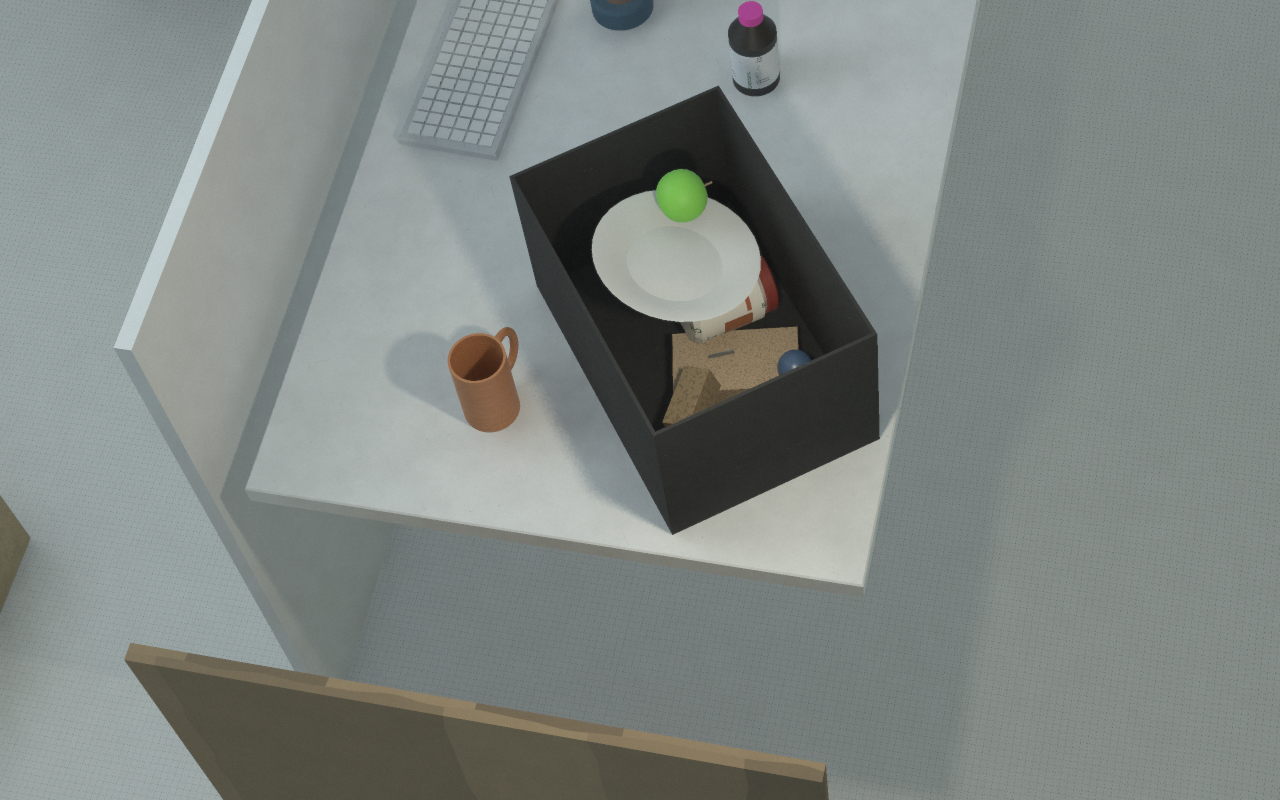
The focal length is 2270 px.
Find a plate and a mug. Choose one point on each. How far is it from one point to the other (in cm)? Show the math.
Plate: pixel (675, 259), depth ≈ 253.7 cm
Mug: pixel (486, 379), depth ≈ 252.6 cm
Gap in the image plane ≈ 25.0 cm
Depth gap = 253.7 - 252.6 = 1.1 cm
Distance = sqrt(gap in the image plane^2 + depth gap^2) = sqrt(25.0^2 + 1.1^2) = 25.0 cm
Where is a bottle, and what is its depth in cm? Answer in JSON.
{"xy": [754, 51], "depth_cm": 275.7}
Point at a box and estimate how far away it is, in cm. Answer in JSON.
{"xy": [692, 394], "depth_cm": 250.7}
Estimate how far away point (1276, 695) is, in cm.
306.3
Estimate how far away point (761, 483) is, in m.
2.52
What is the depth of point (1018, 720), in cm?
308.2
